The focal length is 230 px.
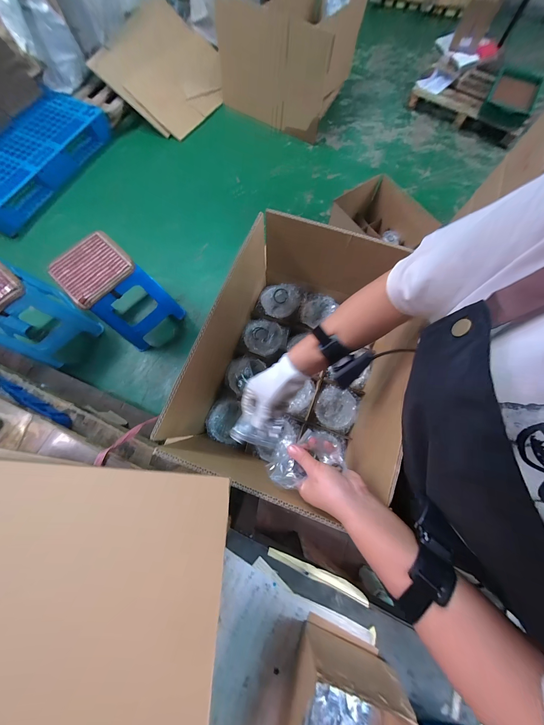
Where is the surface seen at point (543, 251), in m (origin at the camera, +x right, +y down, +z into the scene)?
(0.199, -0.081, 0.170)

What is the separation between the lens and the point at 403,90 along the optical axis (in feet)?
5.833

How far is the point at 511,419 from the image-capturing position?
15.7 centimetres

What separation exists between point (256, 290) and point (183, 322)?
2.872 feet

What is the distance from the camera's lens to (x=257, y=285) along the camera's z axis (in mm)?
634

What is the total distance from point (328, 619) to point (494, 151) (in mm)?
2666

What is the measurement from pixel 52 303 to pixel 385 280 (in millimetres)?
1538

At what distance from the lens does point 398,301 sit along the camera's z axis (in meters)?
0.306

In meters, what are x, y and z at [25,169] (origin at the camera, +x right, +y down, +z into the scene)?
(-1.637, -1.283, 1.540)

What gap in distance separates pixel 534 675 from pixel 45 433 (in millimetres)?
753

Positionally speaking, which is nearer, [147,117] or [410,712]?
[410,712]

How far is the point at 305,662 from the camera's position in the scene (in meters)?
0.366

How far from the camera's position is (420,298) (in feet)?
0.942

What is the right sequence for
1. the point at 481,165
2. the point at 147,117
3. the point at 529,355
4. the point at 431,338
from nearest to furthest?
the point at 529,355 < the point at 431,338 < the point at 481,165 < the point at 147,117

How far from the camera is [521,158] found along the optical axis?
82.5cm

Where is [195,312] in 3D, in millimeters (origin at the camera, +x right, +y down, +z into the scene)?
(-461, -300, 1391)

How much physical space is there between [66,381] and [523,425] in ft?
4.752

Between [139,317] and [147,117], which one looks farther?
[147,117]

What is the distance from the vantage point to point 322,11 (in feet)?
5.023

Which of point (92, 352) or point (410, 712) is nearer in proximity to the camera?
point (410, 712)

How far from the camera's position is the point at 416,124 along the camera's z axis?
1714 mm

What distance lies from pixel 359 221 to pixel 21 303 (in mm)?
1753

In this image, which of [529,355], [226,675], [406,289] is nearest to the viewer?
[529,355]
